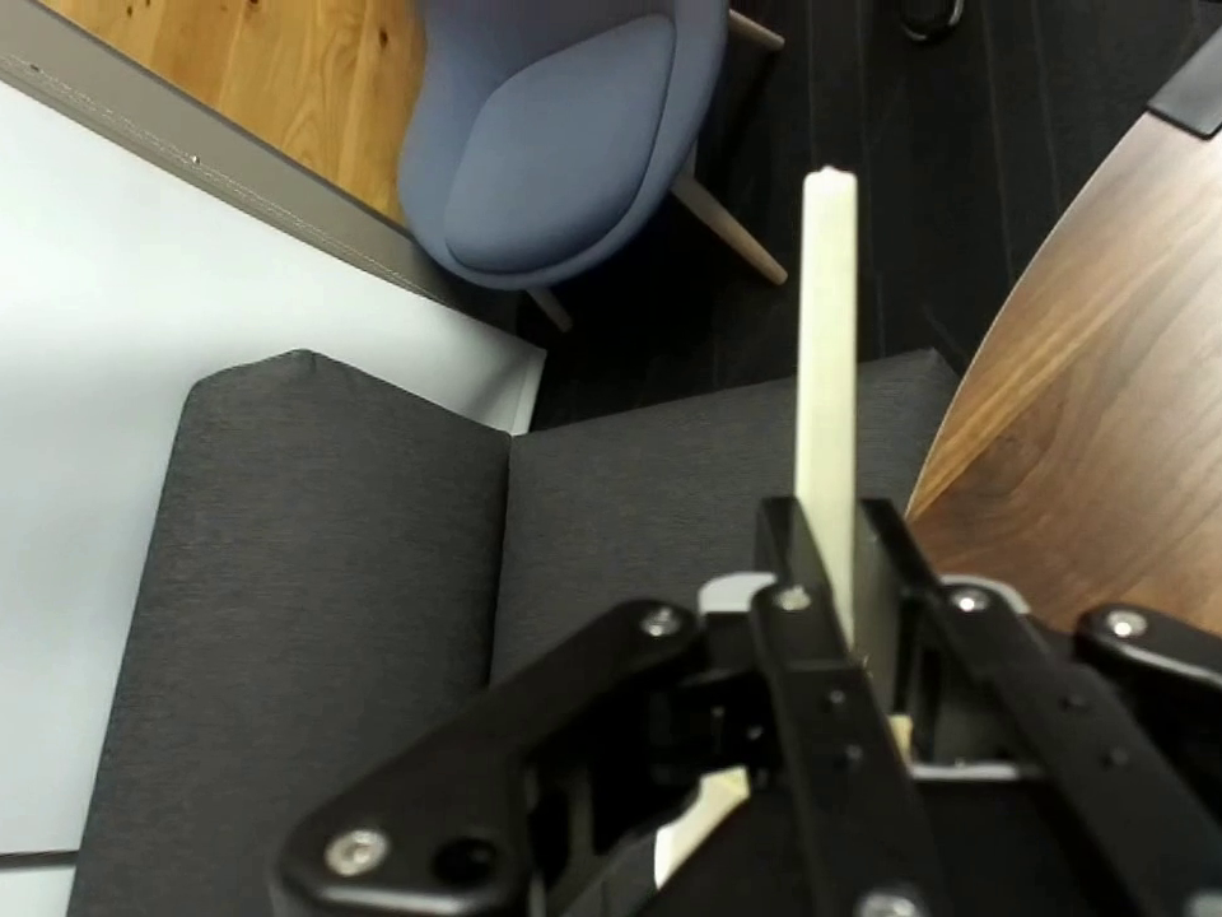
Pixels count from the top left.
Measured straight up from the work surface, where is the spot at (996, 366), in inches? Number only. 0.0
